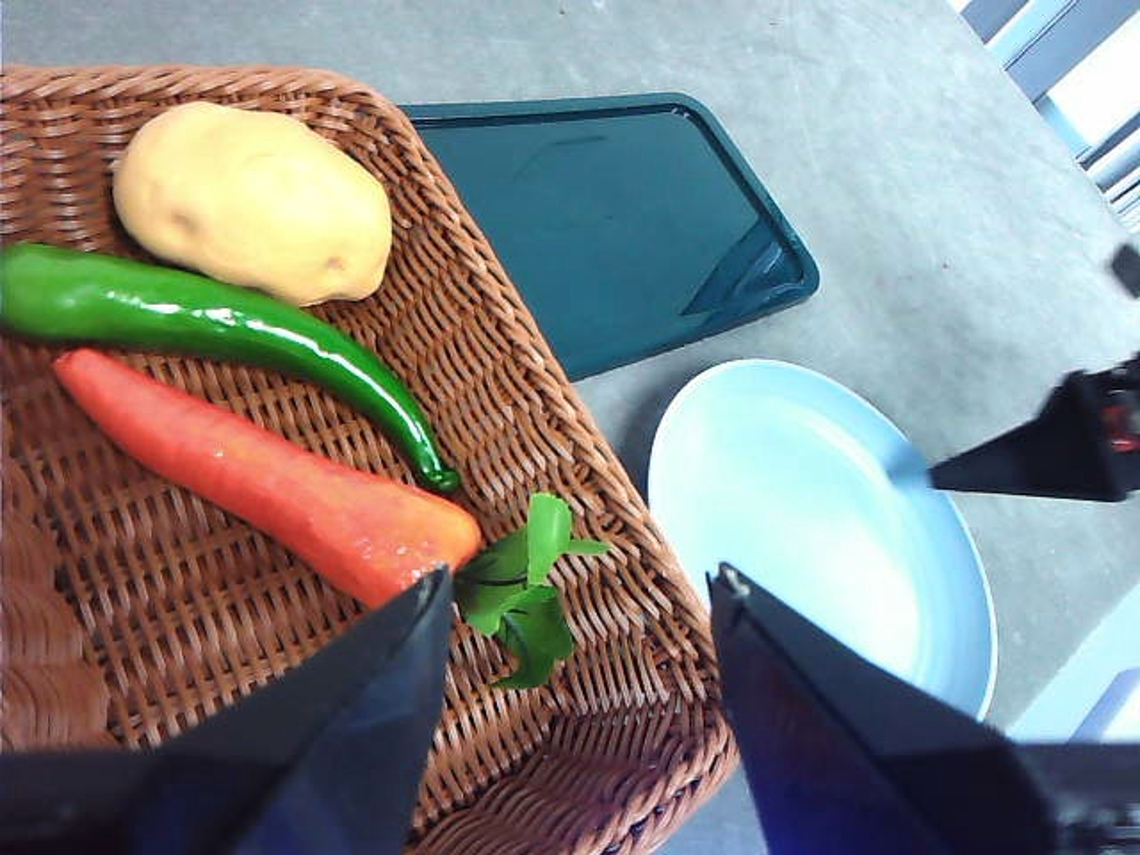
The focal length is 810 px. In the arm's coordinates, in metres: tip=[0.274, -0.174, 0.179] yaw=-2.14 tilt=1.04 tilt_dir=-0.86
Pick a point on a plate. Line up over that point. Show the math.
Plate: pixel (811, 517)
Where the gripper would land: (360, 786)
Error right in the image ≈ 0.202 m
Error up in the image ≈ 0.142 m
Image right, in the arm's axes = (cos(yaw), sin(yaw)) = (cos(-2.14), sin(-2.14)) = (-0.539, -0.842)
Image up, in the arm's axes = (-sin(yaw), cos(yaw)) = (0.842, -0.539)
Move = error right × image right + error up × image up = 0.202 × (-0.539, -0.842) + 0.142 × (0.842, -0.539) = (0.011, -0.247) m
Target = tip + move = (0.274, -0.174) + (0.011, -0.247) = (0.285, -0.421) m
Length of the move = √(0.011² + (-0.247)²) = 0.247 m
Lined up before the move (within 0.02 m)? 0.247 ≥ 0.02, so no
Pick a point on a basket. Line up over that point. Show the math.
Basket: pixel (588, 464)
Where the gripper would land: (360, 786)
Error right in the image ≈ 0.050 m
Error up in the image ≈ 0.097 m
Image right, in the arm's axes = (cos(yaw), sin(yaw)) = (cos(-2.14), sin(-2.14)) = (-0.539, -0.842)
Image up, in the arm's axes = (-sin(yaw), cos(yaw)) = (0.842, -0.539)
Move = error right × image right + error up × image up = 0.050 × (-0.539, -0.842) + 0.097 × (0.842, -0.539) = (0.055, -0.094) m
Target = tip + move = (0.274, -0.174) + (0.055, -0.094) = (0.329, -0.268) m
Length of the move = √(0.055² + (-0.094)²) = 0.109 m
Lined up before the move (within 0.02 m)? 0.109 ≥ 0.02, so no
